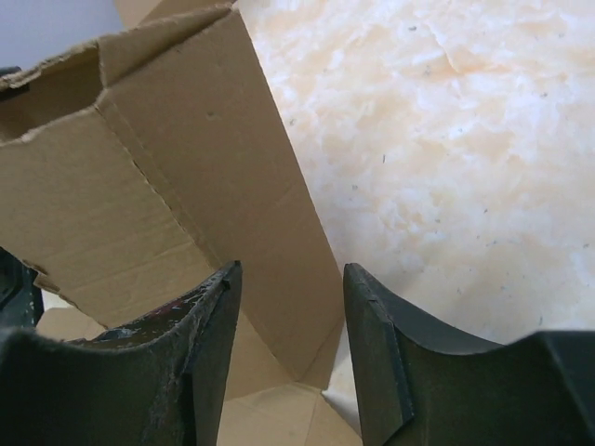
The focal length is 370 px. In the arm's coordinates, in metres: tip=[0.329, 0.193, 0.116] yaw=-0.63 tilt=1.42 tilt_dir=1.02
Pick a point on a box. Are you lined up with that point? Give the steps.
Box: pixel (150, 171)
Going straight down, the gripper lands at: (362, 331)
Error right in the picture ≈ -0.020 m
Error up in the picture ≈ 0.017 m
Picture right, in the arm's axes = (cos(yaw), sin(yaw)) = (cos(-0.63), sin(-0.63)) = (0.808, -0.589)
Picture up, in the arm's axes = (-sin(yaw), cos(yaw)) = (0.589, 0.808)
Move = error right × picture right + error up × picture up = -0.020 × (0.808, -0.589) + 0.017 × (0.589, 0.808) = (-0.006, 0.026) m
New position = tip + move = (0.329, 0.193) + (-0.006, 0.026) = (0.323, 0.219) m
Distance to move = √((-0.006)² + 0.026²) = 0.027 m
Lined up (within 0.02 m)? 0.027 ≥ 0.02, so no
